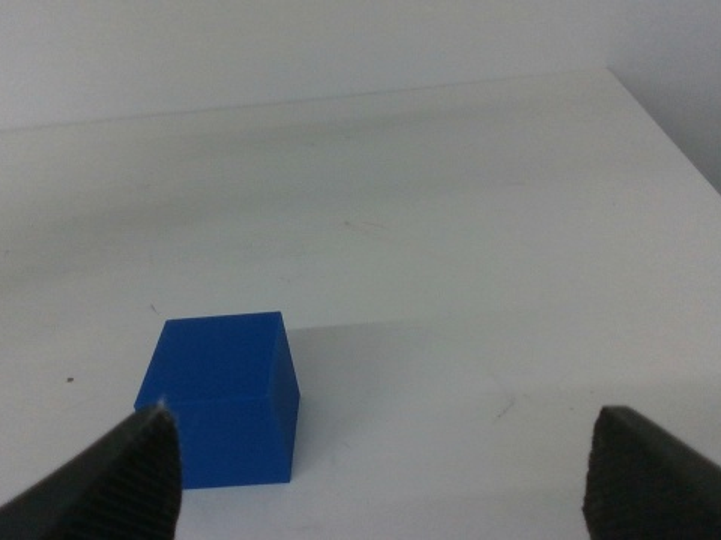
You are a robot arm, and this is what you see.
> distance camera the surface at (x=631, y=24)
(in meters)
roughly 0.603 m
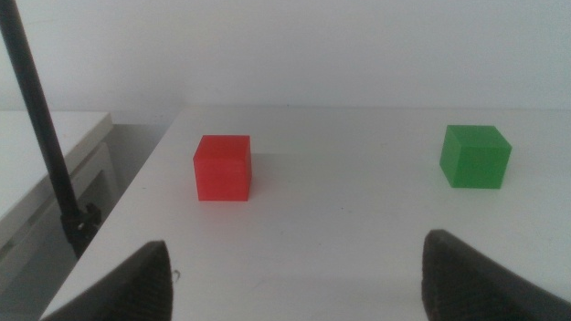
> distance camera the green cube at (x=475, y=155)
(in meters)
roughly 0.417 m
